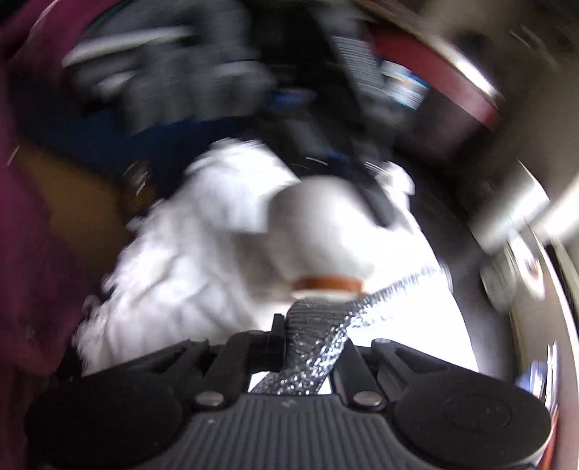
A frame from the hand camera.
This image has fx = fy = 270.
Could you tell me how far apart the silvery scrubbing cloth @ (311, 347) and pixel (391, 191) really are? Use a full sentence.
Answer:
The segment joining the silvery scrubbing cloth @ (311, 347) and pixel (391, 191) has a length of 34.1 cm.
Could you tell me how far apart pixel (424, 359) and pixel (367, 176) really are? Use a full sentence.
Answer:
The segment joining pixel (424, 359) and pixel (367, 176) has a length of 10.5 cm.
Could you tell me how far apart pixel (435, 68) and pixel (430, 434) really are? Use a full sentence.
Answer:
The segment joining pixel (435, 68) and pixel (430, 434) has a length of 52.9 cm.
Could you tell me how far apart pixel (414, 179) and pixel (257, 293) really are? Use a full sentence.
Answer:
The segment joining pixel (414, 179) and pixel (257, 293) has a length of 42.0 cm.
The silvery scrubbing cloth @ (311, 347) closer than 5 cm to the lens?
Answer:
nope
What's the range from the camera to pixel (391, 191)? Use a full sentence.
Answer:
Pixel (391, 191) has a depth from the camera of 37.4 cm.
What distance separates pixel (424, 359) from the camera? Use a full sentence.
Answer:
Pixel (424, 359) sits 7.2 cm from the camera.
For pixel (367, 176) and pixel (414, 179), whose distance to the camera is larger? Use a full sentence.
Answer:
Between pixel (367, 176) and pixel (414, 179), the object deeper in the scene is pixel (414, 179).
